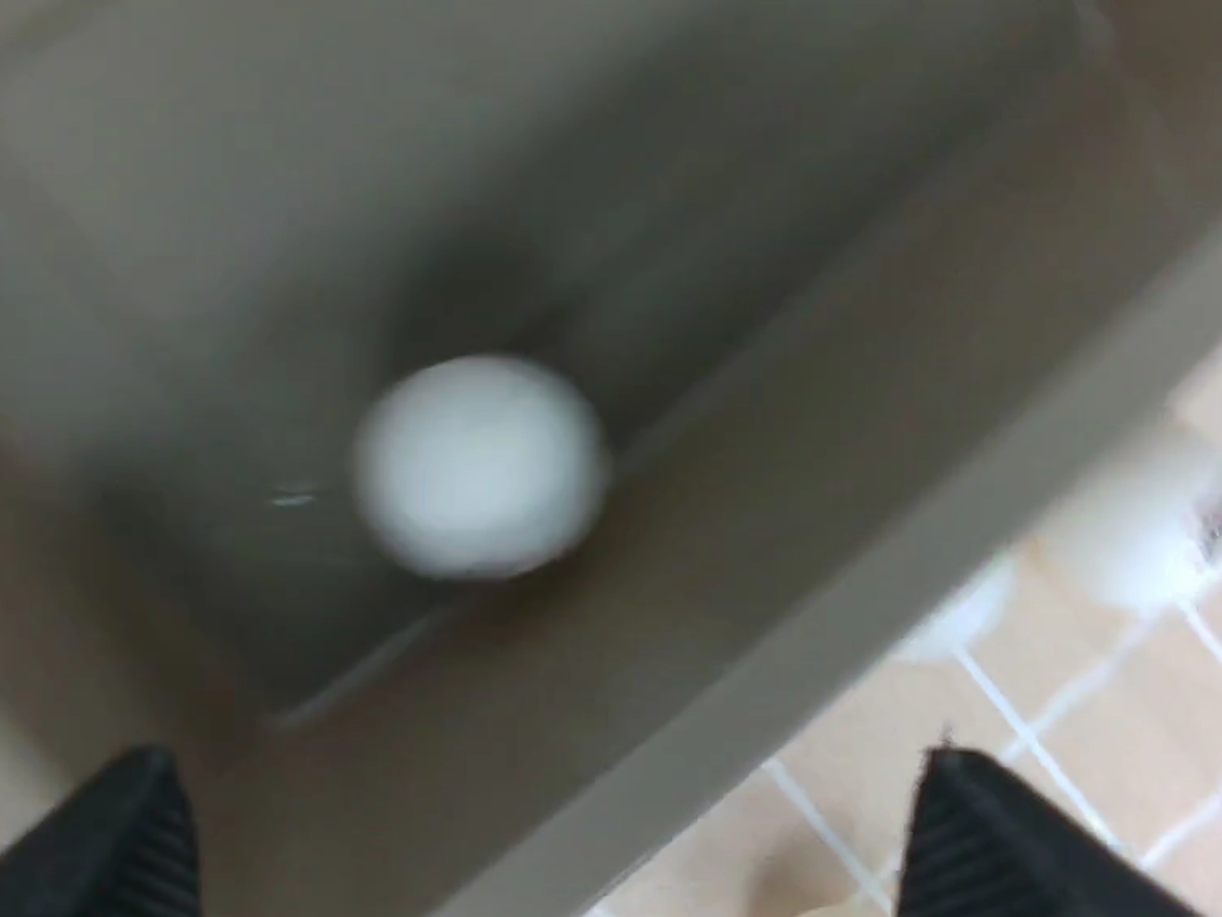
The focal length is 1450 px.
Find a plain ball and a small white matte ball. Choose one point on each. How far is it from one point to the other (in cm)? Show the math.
Plain ball: at (478, 452), depth ≈ 25.9 cm
Small white matte ball: at (1142, 533), depth ≈ 28.6 cm
Gap across the image ≈ 13.0 cm
Depth gap = 28.6 − 25.9 = 2.7 cm
Straight-line distance = √(gap across the image² + depth gap²) = √(13.0² + 2.7²) = 13.3 cm
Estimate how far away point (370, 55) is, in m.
0.29
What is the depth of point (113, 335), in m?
0.28
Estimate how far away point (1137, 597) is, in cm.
29.4
